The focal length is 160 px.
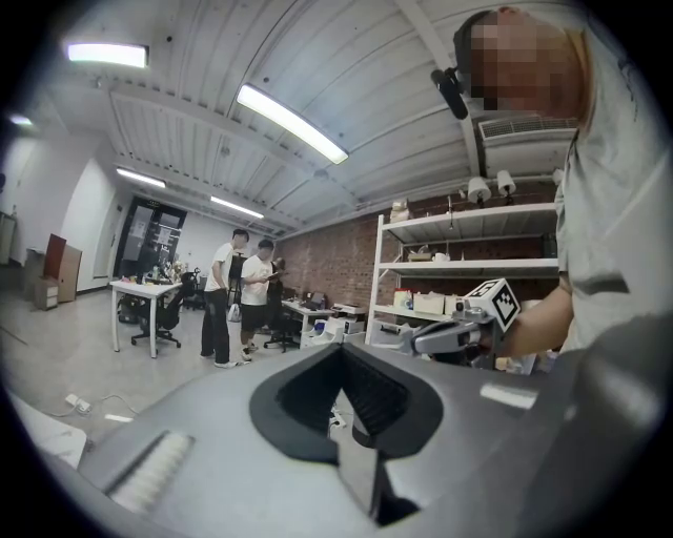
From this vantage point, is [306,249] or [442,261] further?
[306,249]

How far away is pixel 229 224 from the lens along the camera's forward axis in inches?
164.64

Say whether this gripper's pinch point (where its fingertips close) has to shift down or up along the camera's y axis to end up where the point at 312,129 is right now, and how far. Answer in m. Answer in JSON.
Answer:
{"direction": "up", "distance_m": 1.321}

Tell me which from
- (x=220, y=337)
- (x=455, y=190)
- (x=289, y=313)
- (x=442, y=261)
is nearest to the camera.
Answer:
(x=442, y=261)

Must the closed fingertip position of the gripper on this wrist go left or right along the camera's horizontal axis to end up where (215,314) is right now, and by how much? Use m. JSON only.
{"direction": "left", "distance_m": 1.408}

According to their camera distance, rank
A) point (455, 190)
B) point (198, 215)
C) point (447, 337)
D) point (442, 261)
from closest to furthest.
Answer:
point (447, 337), point (442, 261), point (455, 190), point (198, 215)

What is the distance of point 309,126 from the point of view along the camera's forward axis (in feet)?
3.76

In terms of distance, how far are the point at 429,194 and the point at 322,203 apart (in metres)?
2.12

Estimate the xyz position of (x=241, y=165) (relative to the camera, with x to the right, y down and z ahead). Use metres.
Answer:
(-1.663, -1.712, 2.146)

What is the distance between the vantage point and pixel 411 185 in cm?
226.6

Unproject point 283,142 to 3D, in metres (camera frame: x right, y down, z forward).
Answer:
(-0.753, -1.650, 1.713)

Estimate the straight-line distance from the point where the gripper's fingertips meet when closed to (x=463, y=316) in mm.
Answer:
247

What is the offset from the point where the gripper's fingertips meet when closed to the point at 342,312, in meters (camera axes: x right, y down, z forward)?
(0.017, 0.623, 2.207)

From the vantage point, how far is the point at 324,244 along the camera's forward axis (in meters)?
3.43

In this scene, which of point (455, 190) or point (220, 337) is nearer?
point (220, 337)

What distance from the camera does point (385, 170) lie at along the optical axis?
6.778 ft

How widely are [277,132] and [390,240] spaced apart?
2.13 metres

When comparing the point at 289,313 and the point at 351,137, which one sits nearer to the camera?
the point at 351,137

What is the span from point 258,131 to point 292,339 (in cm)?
320.0

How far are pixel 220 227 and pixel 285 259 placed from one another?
2.23 m

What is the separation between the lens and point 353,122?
4.504ft

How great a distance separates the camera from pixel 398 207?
159.1 centimetres

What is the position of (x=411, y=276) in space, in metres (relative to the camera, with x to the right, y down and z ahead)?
(0.908, 0.122, 1.934)

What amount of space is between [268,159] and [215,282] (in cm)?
191.3

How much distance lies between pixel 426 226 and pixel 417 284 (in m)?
0.77

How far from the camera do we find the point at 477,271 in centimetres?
116.9

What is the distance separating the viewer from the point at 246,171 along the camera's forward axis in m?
2.33
